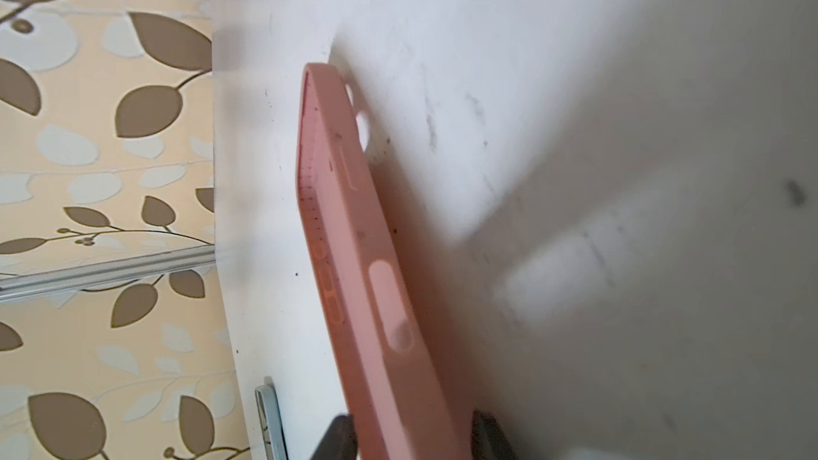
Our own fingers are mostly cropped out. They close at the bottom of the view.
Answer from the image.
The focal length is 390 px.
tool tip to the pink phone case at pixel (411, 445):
1.9 centimetres
